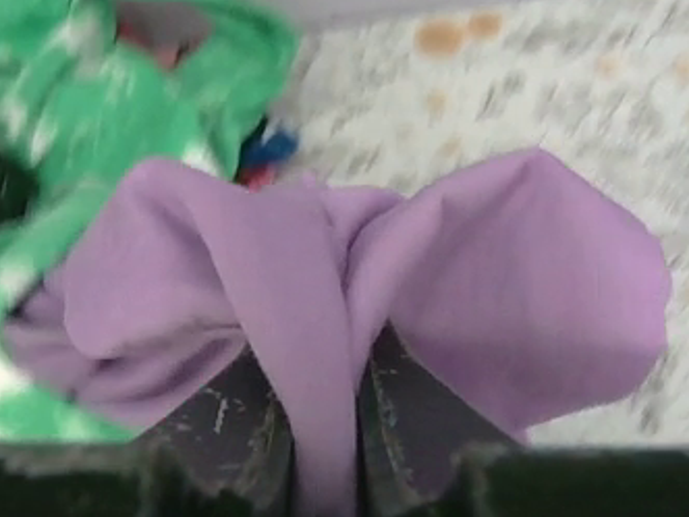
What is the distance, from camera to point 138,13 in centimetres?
58.5

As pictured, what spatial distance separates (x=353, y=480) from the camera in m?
0.09

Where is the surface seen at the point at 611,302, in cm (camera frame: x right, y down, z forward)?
(5.0, 0.8, 15.5)

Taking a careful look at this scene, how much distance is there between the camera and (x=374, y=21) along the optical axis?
0.69 meters

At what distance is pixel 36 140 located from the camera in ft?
1.55

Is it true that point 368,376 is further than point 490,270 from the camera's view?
No

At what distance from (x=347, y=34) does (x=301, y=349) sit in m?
0.62

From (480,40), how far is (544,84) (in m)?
0.07

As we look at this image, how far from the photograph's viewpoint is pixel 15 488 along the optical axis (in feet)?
0.11

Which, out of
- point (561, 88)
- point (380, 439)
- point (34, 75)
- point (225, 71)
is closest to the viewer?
point (380, 439)

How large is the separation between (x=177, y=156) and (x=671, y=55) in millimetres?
400

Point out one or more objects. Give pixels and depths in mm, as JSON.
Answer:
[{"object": "cloth", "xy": [499, 264], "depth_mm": 145}]

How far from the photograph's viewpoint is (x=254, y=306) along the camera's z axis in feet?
0.33

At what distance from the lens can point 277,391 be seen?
97mm

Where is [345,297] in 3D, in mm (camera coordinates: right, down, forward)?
(0, 5, 112)

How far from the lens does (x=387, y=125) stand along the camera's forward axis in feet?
2.09

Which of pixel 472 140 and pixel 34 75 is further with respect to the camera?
pixel 472 140

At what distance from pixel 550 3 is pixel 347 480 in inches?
26.03
